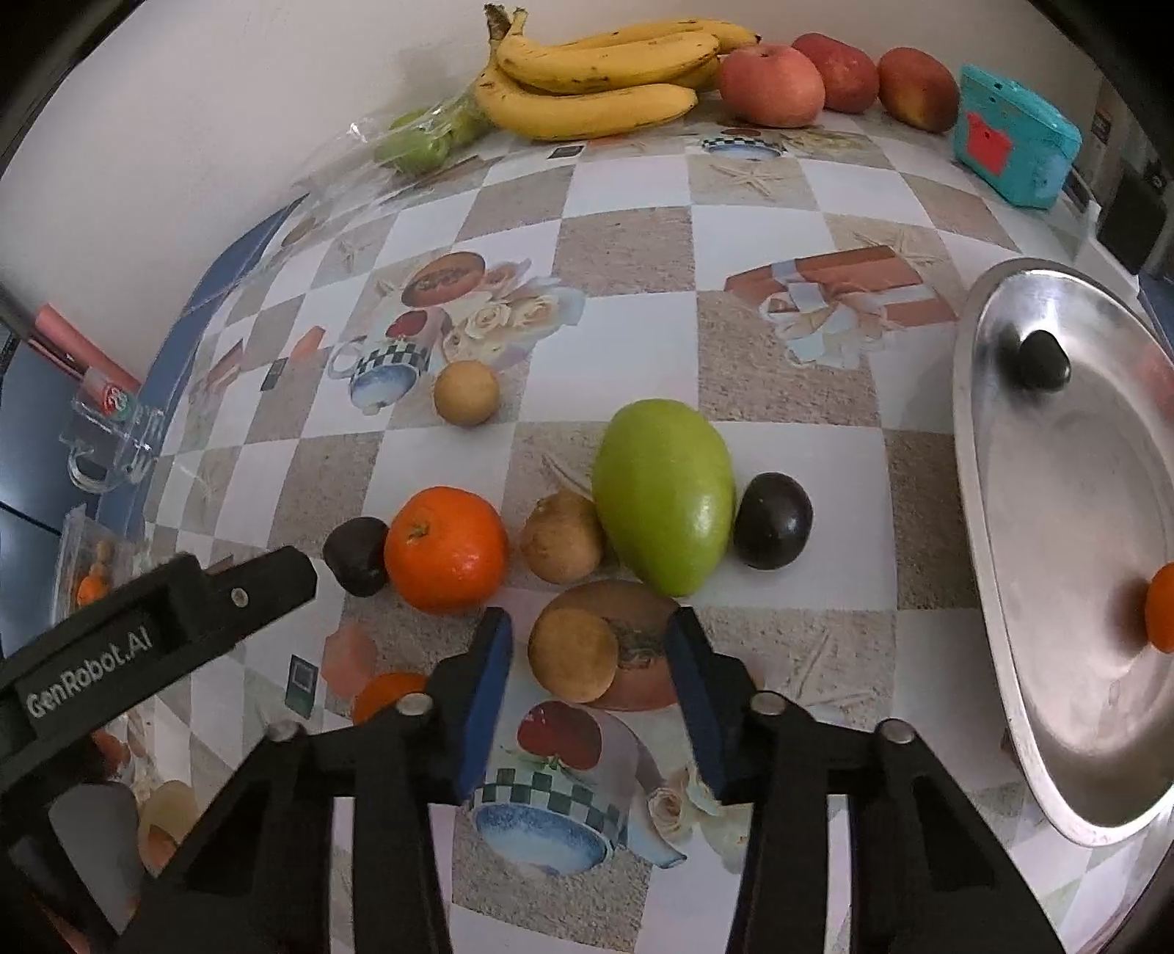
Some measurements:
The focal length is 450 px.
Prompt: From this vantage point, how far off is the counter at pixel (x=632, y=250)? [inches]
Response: Roughly 7.2in from the viewpoint.

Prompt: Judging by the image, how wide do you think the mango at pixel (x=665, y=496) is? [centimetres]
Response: I'd put it at 3.8cm.

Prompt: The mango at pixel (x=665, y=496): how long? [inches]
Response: around 2.1in

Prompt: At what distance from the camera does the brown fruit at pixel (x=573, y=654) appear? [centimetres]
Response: It's roughly 11.6cm from the lens.

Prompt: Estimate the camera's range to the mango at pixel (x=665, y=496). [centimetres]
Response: Close to 11.1cm.

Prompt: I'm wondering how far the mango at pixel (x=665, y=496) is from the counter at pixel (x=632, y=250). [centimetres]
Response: Roughly 13.6cm in a straight line.

